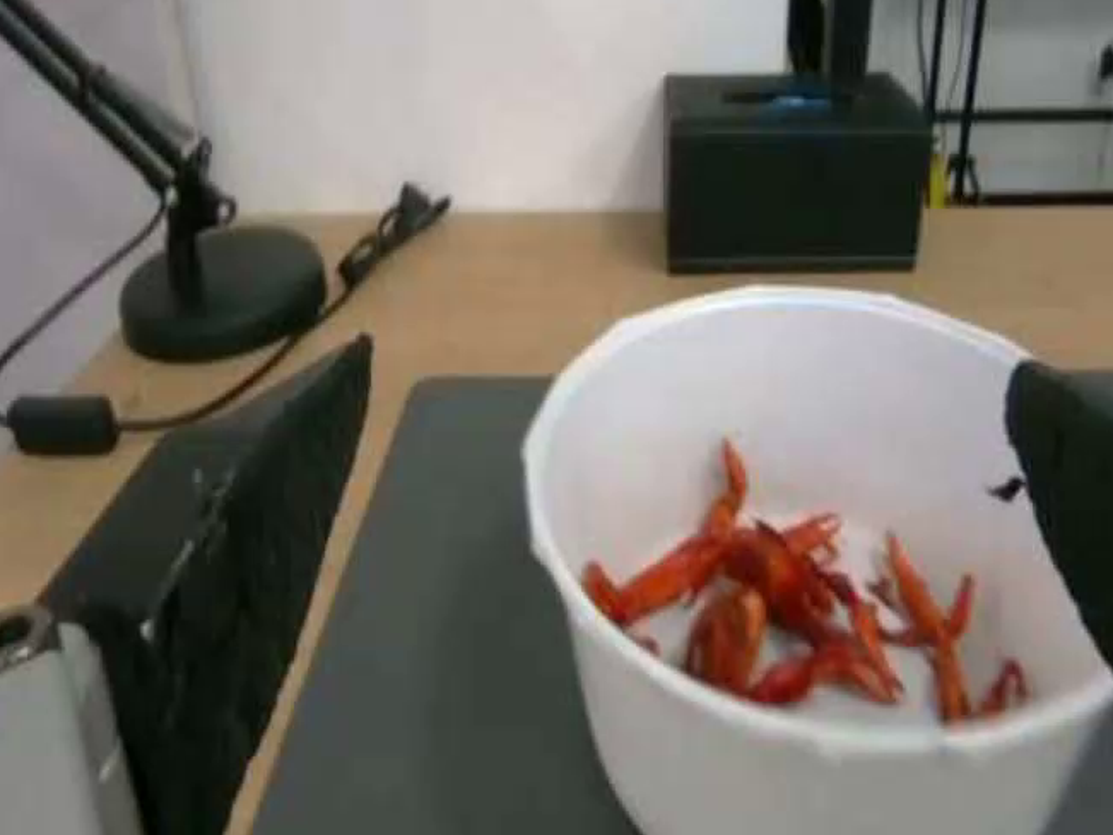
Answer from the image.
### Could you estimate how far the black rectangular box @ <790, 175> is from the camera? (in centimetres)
62.7 cm.

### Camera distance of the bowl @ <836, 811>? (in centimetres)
Somewhere near 23.5 cm.

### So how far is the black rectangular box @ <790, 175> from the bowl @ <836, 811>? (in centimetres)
They're about 45.1 cm apart.

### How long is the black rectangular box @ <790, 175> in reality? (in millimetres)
It comes to about 200 mm.

